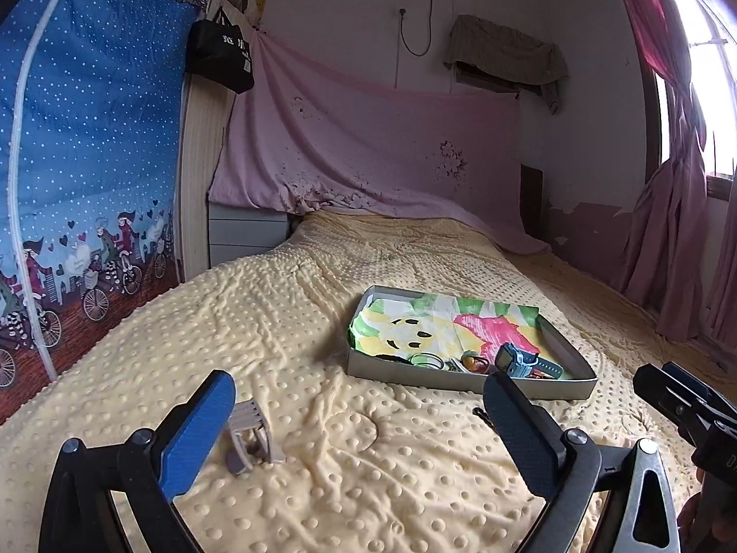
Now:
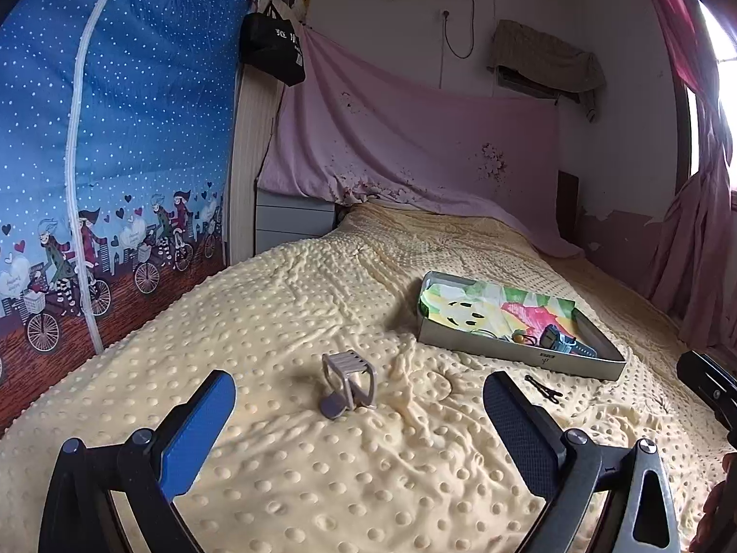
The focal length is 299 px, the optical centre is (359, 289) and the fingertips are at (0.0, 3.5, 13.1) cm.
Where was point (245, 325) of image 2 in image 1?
[159, 366]
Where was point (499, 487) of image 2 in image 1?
out of view
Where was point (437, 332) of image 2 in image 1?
[366, 364]
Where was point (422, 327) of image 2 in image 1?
[349, 359]
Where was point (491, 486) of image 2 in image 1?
out of view
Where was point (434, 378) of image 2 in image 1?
[359, 421]
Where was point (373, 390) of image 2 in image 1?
[271, 447]
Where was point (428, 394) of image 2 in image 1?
[347, 443]
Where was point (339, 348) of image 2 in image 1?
[252, 389]
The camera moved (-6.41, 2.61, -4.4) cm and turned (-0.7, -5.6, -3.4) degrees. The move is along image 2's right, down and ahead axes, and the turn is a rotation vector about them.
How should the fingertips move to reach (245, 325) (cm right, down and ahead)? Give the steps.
Same point in image 1: (159, 366)
Lens distortion: too large to triangulate
Estimated depth ≈ 33.6 cm
Right of the camera ≈ -13.6 cm
Down from the camera ≈ 4.3 cm
From the fingertips = (right, down, depth) - fingertips = (-13.6, 4.3, 33.6) - (0.0, 3.5, 13.1) = (-13.6, 0.8, 20.5) cm
Would closing now pinch that exact spot? no
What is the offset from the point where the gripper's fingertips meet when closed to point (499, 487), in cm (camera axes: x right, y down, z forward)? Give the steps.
Same point in image 1: out of view, so can't triangulate
Estimated depth ≈ 17.4 cm
Right of the camera ≈ 10.8 cm
Down from the camera ≈ 15.3 cm
From the fingertips = (right, down, depth) - fingertips = (10.8, 15.3, 17.4) - (0.0, 3.5, 13.1) = (10.8, 11.8, 4.3) cm
Would closing now pinch that exact spot? no
